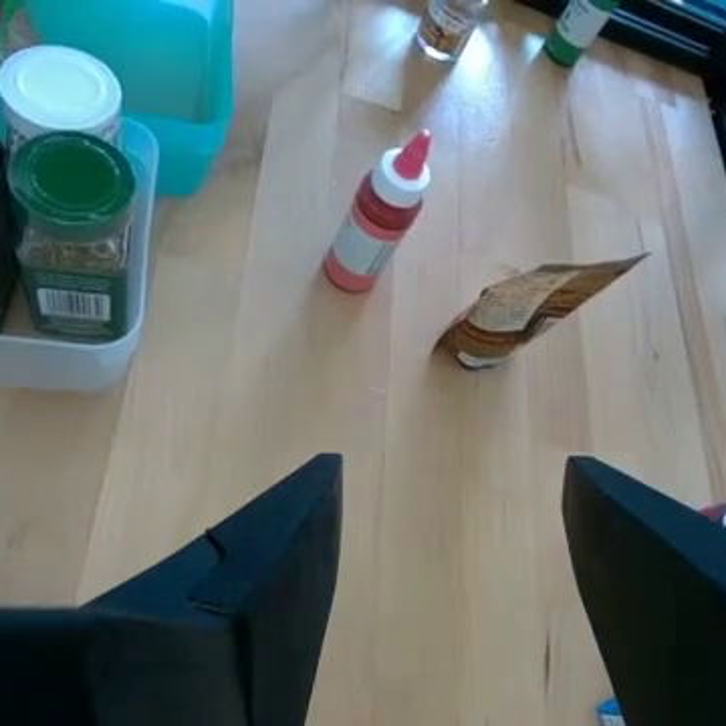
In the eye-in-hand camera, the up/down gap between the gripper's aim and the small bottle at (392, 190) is 2.8 centimetres up.
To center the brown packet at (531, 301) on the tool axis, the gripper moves 6.4 centimetres right and 3.0 centimetres down.
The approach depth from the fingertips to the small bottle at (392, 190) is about 24.2 centimetres.
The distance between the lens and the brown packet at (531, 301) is 35.0 centimetres.
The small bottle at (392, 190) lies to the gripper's left.
